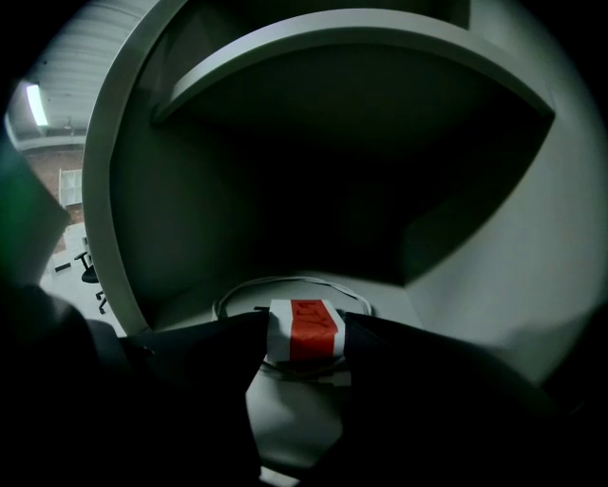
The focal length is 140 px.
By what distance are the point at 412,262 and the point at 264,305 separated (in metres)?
0.225

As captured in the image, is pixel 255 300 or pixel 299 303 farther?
pixel 255 300

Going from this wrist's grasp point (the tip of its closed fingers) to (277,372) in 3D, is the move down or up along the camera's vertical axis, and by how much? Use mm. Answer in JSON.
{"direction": "down", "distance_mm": 36}

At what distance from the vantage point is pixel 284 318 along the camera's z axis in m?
0.098

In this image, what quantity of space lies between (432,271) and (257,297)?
8.52 inches

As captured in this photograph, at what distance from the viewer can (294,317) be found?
100 mm

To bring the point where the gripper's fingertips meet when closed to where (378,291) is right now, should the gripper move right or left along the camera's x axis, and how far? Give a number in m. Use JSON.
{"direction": "right", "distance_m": 0.119}

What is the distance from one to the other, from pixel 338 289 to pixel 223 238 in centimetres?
18.9

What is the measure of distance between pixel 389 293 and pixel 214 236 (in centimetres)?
27.3

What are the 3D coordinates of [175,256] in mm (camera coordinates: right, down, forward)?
(-150, 15, 131)

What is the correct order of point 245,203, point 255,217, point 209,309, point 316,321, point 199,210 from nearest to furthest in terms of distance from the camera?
point 316,321 < point 209,309 < point 199,210 < point 245,203 < point 255,217

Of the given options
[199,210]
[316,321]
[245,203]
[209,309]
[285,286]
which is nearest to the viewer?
[316,321]

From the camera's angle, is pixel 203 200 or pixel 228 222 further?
pixel 228 222

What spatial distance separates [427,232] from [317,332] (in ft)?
0.635

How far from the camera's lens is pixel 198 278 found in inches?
6.48

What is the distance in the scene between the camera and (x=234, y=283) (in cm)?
18.5

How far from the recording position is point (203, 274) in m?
0.173

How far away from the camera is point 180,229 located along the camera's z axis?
0.132m

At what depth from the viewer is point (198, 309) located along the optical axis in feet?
0.413

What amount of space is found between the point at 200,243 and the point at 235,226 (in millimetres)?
67

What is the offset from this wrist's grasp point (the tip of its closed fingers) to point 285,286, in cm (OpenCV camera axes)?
(-2.3, 0.8, 9.0)

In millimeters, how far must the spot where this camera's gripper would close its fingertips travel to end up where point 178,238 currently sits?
153

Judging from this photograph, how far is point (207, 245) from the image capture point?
17.4 cm

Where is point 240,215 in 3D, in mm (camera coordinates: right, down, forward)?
(-111, -48, 228)

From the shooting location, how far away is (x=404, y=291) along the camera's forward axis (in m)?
0.204

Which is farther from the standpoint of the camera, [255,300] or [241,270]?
[241,270]

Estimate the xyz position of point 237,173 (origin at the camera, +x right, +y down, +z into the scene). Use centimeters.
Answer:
(-10.9, -11.0, 20.0)
